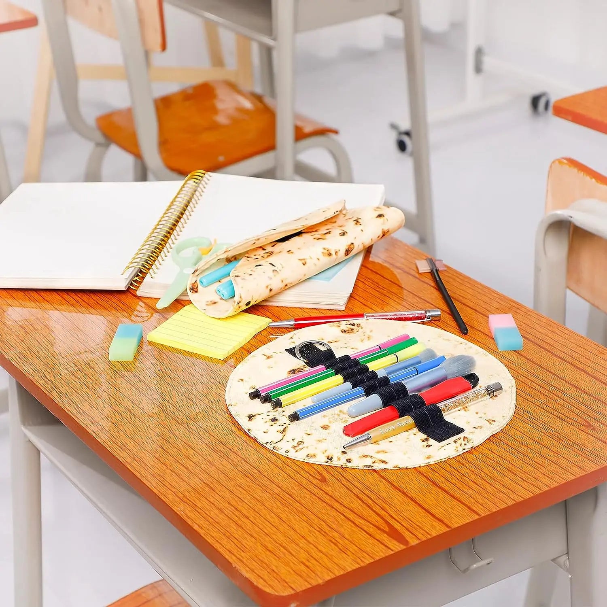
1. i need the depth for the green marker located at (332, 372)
1.079 metres.
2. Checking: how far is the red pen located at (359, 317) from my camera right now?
1.177 metres.
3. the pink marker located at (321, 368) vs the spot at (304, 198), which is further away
The spot at (304, 198).
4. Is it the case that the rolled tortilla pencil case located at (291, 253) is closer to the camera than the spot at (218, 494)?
No.
